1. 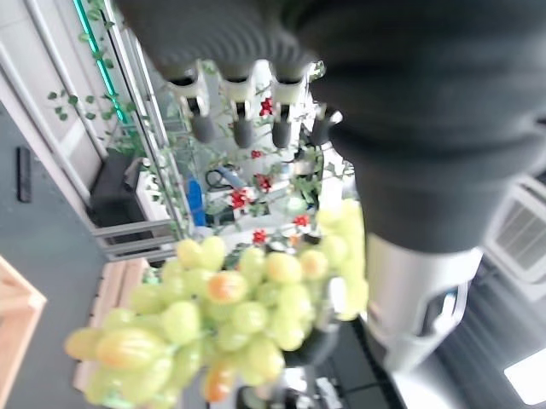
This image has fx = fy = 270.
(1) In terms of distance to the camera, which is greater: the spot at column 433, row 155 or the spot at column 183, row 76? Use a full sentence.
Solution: Of the spot at column 433, row 155 and the spot at column 183, row 76, the more remote from the camera is the spot at column 183, row 76.
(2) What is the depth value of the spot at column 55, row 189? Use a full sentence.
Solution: The spot at column 55, row 189 lies at roughly 32.5 inches from the camera.
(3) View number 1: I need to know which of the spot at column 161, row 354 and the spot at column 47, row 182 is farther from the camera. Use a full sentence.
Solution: Of the spot at column 161, row 354 and the spot at column 47, row 182, the more remote from the camera is the spot at column 47, row 182.
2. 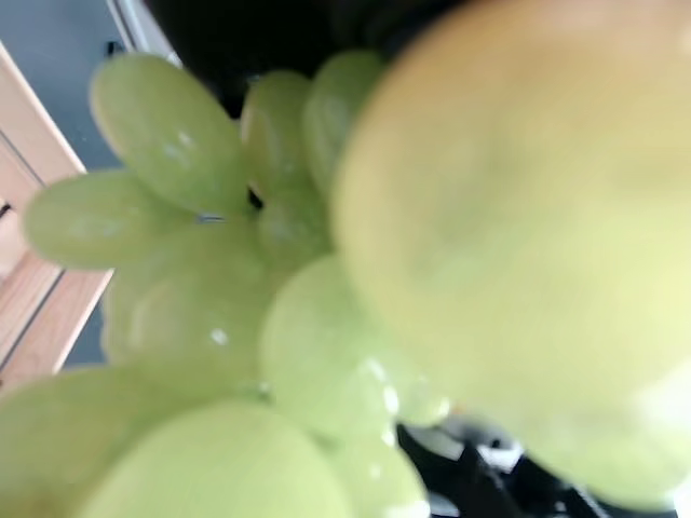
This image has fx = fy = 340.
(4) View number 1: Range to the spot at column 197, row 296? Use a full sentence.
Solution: The depth at the spot at column 197, row 296 is 7.3 inches.
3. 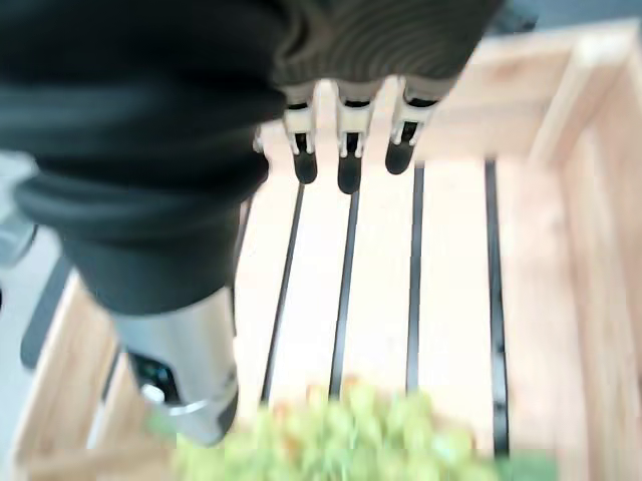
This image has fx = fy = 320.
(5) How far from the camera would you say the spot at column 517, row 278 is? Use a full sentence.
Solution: From the viewpoint of this photo, the spot at column 517, row 278 is 12.2 inches away.
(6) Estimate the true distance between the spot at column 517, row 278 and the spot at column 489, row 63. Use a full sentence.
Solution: The distance from the spot at column 517, row 278 to the spot at column 489, row 63 is 7.8 inches.
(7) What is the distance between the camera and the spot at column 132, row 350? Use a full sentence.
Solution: The depth at the spot at column 132, row 350 is 3.2 inches.
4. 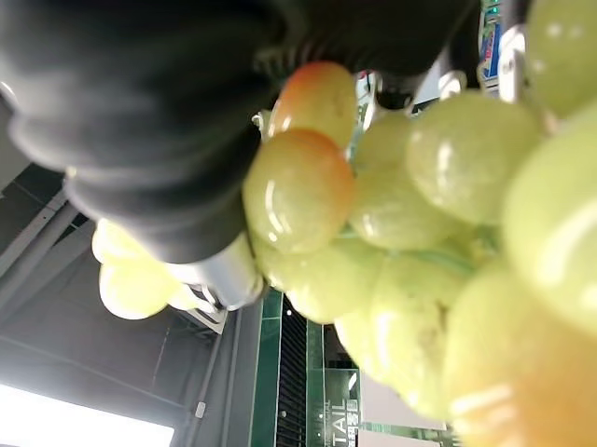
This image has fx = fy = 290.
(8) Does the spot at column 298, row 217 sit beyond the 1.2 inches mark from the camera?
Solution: yes
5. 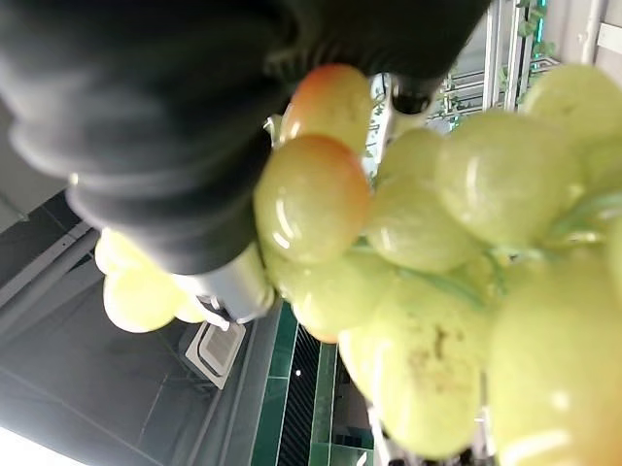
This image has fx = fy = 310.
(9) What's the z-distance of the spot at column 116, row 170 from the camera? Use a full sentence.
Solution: The depth of the spot at column 116, row 170 is 2.3 inches.
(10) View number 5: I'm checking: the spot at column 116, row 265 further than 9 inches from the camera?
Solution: no
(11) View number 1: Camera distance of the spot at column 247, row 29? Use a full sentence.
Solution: The distance between the lens and the spot at column 247, row 29 is 3.0 inches.
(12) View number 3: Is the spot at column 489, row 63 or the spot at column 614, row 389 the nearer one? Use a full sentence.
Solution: Looking at the spot at column 489, row 63 and the spot at column 614, row 389, the camera sits closer to the spot at column 614, row 389.
